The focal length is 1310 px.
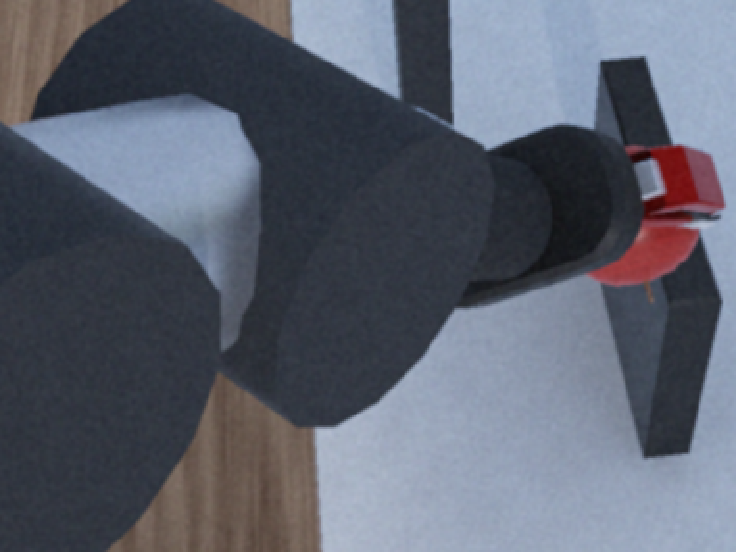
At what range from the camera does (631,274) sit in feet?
1.881

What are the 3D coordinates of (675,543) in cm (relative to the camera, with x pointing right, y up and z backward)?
(30.5, -26.5, -128.5)

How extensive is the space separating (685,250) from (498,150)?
0.433 ft

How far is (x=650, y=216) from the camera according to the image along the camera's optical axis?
49.9 cm

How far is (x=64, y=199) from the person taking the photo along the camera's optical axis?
0.785 feet

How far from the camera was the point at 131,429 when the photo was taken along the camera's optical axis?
0.267m

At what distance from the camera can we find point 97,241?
0.756 feet

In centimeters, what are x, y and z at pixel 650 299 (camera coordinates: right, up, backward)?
(12.7, -1.0, -58.4)

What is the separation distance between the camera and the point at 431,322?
0.375 meters

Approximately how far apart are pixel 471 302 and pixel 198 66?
188 millimetres

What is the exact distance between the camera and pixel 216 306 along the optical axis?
26.9cm

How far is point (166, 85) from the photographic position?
1.101ft

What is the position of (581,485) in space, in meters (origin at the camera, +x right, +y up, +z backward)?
(0.219, -0.215, -1.335)

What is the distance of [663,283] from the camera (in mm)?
1165
